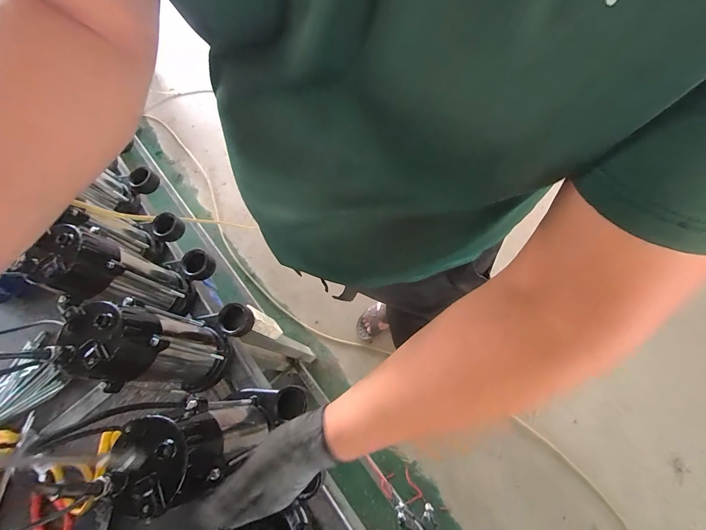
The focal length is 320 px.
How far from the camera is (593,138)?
156mm

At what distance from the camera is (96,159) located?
0.26 meters

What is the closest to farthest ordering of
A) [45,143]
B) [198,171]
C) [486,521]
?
[45,143] < [486,521] < [198,171]

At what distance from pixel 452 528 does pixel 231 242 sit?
4.816 ft

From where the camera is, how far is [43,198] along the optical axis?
222 mm

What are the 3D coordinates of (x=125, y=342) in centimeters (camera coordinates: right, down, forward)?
(-26.1, 8.9, 36.6)

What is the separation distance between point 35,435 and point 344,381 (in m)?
0.92

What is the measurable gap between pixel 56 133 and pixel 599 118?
0.34m

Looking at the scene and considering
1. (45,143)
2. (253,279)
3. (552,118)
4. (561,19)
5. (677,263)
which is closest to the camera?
(561,19)

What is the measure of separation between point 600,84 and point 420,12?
0.291 feet

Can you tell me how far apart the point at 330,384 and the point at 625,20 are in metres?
1.32

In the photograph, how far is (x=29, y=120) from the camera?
0.728ft

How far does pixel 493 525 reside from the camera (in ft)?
3.45

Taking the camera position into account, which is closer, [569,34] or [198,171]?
[569,34]

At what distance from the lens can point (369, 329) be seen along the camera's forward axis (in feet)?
4.30

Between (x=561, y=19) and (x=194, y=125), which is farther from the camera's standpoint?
(x=194, y=125)

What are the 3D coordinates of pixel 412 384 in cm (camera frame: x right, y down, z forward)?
(5.1, 10.2, 27.2)

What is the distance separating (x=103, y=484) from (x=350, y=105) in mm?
385

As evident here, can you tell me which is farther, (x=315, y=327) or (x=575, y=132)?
(x=315, y=327)

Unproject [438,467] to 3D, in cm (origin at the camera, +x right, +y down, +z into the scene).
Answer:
(30.5, 71.9, 113.1)

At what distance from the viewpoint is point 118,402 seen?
57.8 cm

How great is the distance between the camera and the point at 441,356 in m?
0.27

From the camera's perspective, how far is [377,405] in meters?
0.29
